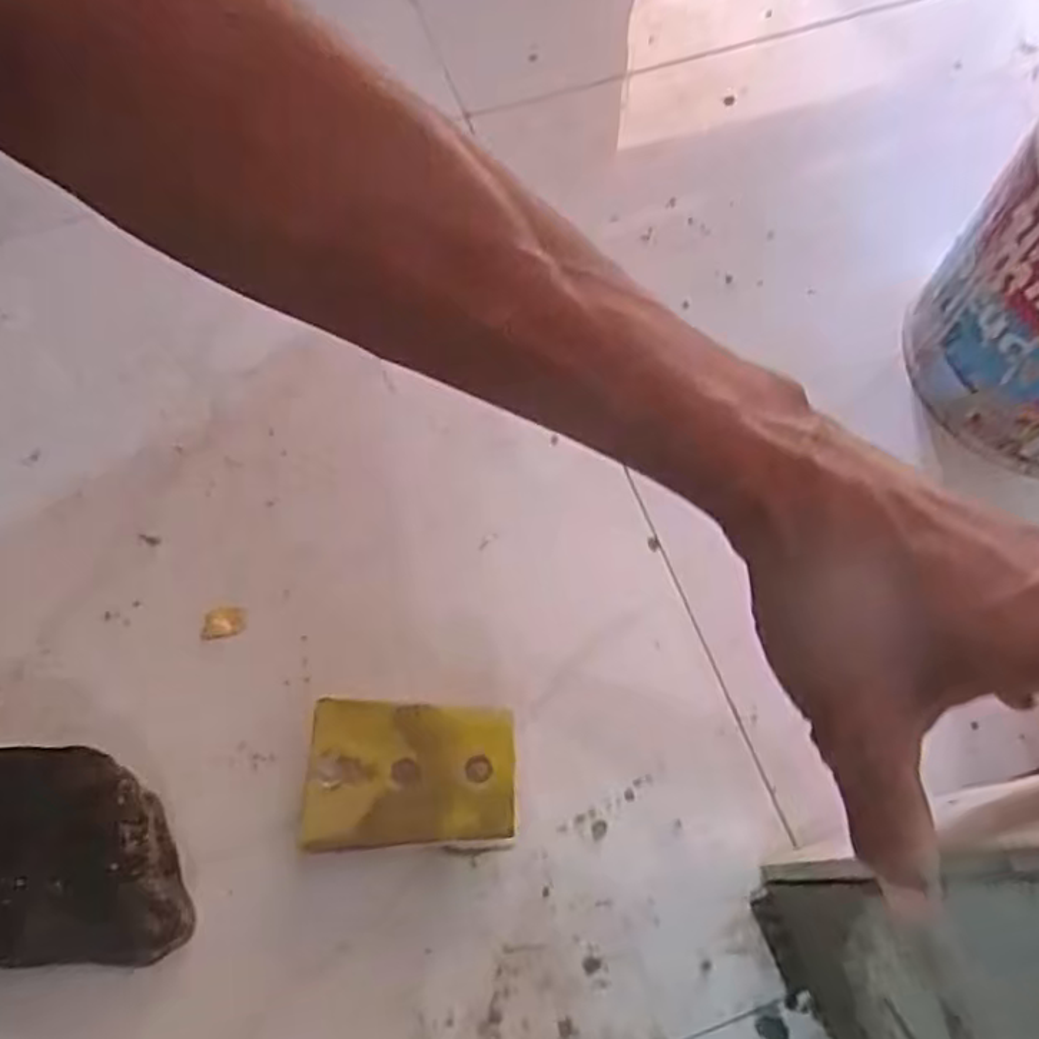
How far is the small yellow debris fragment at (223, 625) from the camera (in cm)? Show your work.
Endpoints: (202, 624), (246, 624)
Physical size ≈ 2.5 cm
Size in the image = 246 - 202 = 44 px
Focal length ≈ 870 px
Distance from the camera = focal length * physical size / size in the image = 870 * 2.5 / 44 = 49.4 cm
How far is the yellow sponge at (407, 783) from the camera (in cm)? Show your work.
Endpoints: (304, 776), (516, 776)
Physical size ≈ 11.0 cm
Size in the image = 516 - 304 = 212 px
Distance from the camera = focal length * physical size / size in the image = 870 * 11.0 / 212 = 45.1 cm
